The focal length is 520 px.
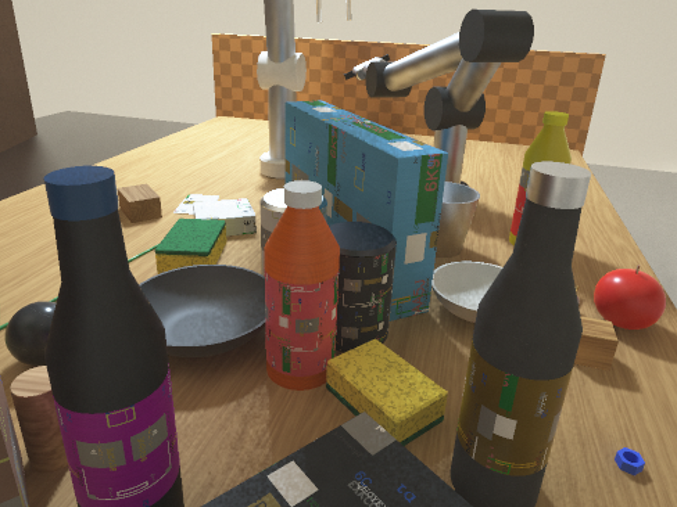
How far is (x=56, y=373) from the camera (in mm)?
255

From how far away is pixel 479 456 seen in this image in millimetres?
339

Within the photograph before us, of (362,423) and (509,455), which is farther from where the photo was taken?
(362,423)

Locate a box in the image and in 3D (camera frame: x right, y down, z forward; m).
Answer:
(229, 214), at (-0.155, -0.057, 0.730)

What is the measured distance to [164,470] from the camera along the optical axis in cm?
30.3

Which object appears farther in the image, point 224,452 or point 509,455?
point 224,452

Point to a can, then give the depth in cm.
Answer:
(364,283), 46.4 cm

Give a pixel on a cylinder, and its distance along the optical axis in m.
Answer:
(39, 420), 0.346 m

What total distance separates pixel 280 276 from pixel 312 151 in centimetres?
28.4

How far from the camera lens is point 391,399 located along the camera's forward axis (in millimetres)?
403

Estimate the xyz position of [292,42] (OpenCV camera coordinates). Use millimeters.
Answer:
(-81, -369, 876)

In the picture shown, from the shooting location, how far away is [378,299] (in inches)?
18.84

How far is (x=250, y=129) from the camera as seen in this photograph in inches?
52.33

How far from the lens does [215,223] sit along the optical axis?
0.682 metres

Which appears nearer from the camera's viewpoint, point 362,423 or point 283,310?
point 362,423

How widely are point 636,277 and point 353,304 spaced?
0.300 metres

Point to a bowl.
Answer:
(207,308)

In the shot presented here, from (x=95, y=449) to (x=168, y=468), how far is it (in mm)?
50

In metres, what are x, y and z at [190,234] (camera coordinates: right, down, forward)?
(-0.187, -0.024, 0.648)

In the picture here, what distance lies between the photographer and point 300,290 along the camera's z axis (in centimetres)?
40.8

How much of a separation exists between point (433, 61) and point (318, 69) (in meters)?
0.611
